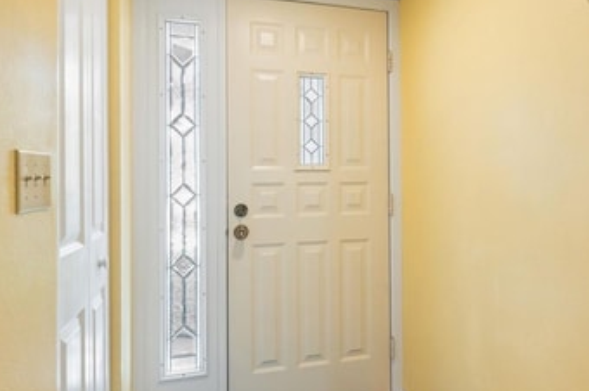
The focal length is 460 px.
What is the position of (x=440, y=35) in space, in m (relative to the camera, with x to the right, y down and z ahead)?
(0.70, -0.76, 2.07)

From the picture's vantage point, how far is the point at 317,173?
2.48 meters

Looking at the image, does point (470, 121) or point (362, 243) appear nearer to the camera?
point (470, 121)

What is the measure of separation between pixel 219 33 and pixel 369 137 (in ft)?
3.11

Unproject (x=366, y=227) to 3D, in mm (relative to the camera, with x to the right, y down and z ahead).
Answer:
(416, 174, 2528)

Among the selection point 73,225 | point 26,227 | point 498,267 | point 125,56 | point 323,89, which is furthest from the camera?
point 323,89

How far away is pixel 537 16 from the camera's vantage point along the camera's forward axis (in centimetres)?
140

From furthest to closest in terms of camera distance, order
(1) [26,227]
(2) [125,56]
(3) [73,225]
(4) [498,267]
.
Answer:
(2) [125,56]
(4) [498,267]
(3) [73,225]
(1) [26,227]

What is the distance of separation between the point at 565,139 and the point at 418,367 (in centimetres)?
152

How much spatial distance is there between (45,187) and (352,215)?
1.70 m

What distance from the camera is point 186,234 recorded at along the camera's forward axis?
239 centimetres

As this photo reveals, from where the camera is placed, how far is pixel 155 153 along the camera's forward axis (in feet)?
7.58

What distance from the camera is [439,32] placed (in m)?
2.08

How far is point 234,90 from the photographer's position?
238 cm

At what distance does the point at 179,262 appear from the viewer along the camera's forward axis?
7.84 feet

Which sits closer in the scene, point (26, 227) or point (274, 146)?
point (26, 227)

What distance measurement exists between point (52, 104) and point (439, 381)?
1944mm

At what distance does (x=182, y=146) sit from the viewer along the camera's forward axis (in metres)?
2.37

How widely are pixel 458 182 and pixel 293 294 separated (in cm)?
106

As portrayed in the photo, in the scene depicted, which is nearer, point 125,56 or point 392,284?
point 125,56

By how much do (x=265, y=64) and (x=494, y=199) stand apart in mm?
1359

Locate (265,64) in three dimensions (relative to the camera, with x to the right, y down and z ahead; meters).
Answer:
(-0.13, -0.69, 2.41)

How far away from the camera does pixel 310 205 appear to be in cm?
248
